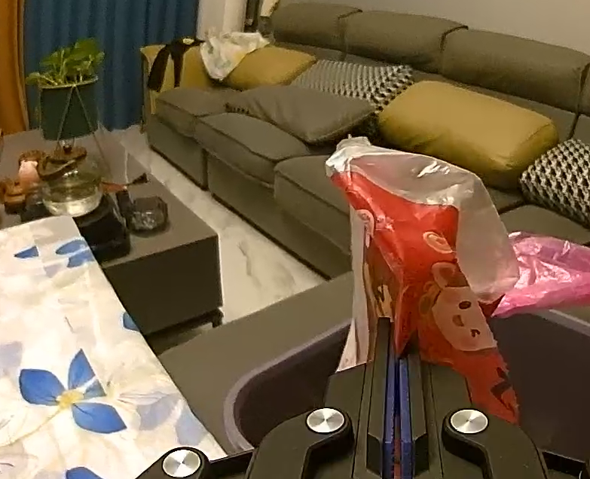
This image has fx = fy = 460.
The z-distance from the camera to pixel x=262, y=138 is 166.3 centimeters.
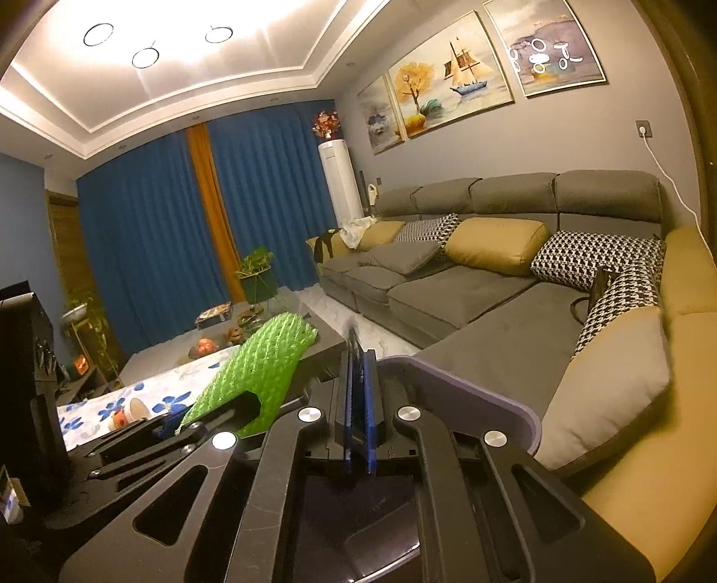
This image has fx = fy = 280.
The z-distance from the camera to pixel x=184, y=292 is 281.7 centimeters.
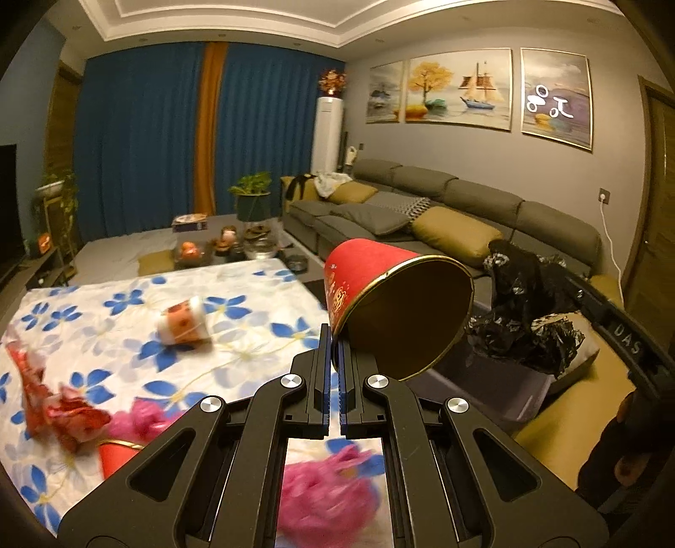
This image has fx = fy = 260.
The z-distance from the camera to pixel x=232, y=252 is 110.1 centimeters.
